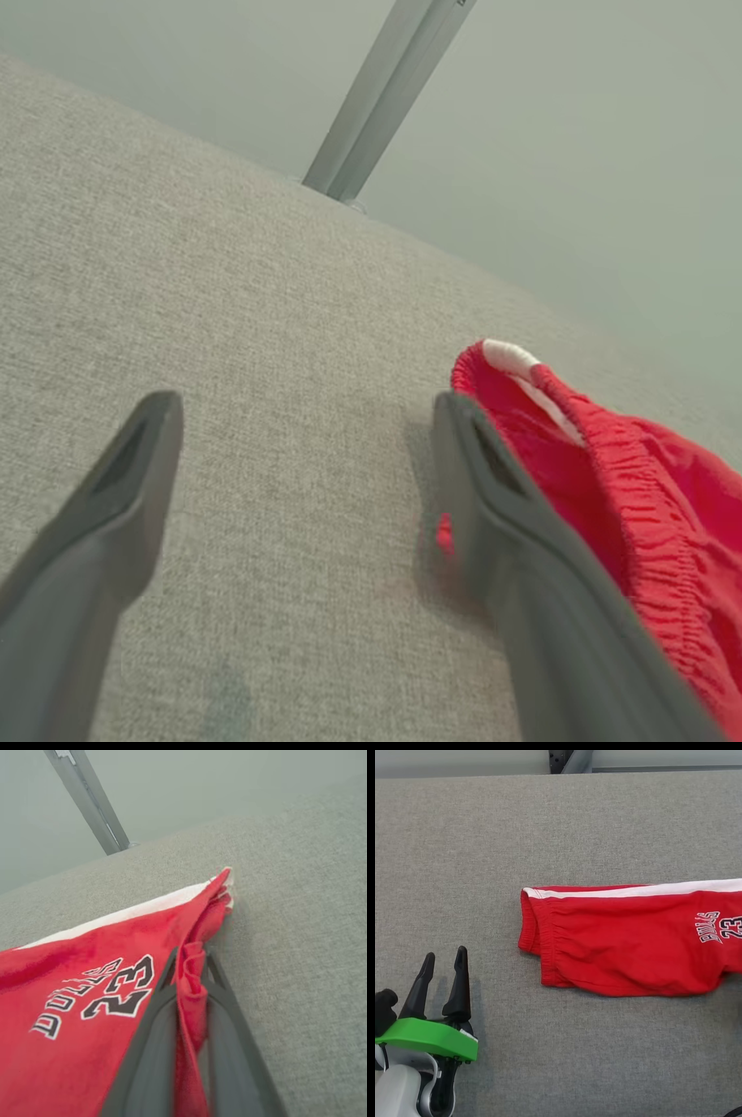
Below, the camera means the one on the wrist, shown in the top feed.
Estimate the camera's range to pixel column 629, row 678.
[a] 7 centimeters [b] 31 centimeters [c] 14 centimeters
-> [a] 7 centimeters
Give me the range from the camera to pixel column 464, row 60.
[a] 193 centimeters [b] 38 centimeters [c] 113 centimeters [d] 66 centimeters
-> [d] 66 centimeters
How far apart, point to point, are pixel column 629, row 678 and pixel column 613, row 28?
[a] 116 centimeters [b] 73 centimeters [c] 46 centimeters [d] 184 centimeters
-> [b] 73 centimeters
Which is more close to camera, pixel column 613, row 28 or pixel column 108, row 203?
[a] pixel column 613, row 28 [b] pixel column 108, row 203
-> [b] pixel column 108, row 203
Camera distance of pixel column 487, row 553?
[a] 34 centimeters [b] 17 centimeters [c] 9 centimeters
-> [c] 9 centimeters
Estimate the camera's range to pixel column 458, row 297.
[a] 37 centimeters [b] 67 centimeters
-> [a] 37 centimeters
